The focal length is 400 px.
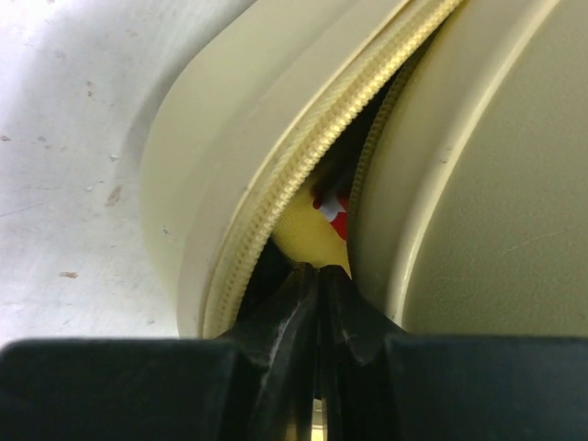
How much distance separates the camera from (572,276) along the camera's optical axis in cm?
9.0

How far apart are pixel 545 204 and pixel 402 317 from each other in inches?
1.74

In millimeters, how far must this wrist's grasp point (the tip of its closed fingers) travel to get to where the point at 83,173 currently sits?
106

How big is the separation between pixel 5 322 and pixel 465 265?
0.193 m

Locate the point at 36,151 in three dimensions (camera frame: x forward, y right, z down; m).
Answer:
(0.158, -0.097, -0.026)

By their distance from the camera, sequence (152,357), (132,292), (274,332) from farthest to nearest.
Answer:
(132,292)
(274,332)
(152,357)

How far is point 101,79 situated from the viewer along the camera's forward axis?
15.8 centimetres

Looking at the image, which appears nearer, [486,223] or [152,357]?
[152,357]

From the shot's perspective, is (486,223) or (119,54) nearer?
(486,223)

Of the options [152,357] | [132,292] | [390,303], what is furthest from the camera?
[132,292]

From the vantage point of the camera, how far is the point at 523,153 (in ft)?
0.288

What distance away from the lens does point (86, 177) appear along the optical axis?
173 mm

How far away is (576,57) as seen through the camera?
8.2cm

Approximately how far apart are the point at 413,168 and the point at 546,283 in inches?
1.69

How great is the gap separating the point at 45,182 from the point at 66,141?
0.062 ft

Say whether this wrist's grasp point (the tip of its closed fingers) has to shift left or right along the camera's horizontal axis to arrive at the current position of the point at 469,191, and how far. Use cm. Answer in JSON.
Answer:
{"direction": "right", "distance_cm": 3.3}

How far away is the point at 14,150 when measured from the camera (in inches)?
6.06

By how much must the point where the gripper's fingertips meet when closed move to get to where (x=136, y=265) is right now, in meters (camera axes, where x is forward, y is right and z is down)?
(0.060, -0.088, 0.005)

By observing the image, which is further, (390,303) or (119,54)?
(119,54)

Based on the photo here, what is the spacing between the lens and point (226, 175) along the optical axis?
0.092m

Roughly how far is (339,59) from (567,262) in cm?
7.1

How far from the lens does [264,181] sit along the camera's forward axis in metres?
0.083

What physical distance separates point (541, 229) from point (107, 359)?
94mm

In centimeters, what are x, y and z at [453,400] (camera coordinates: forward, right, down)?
(2.9, 1.2, 1.4)

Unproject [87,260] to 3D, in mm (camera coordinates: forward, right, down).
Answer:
(192, -95, 19)

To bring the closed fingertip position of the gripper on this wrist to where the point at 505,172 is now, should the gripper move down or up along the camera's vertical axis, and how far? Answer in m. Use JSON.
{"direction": "up", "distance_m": 0.029}

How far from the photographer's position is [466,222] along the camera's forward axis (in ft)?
0.304
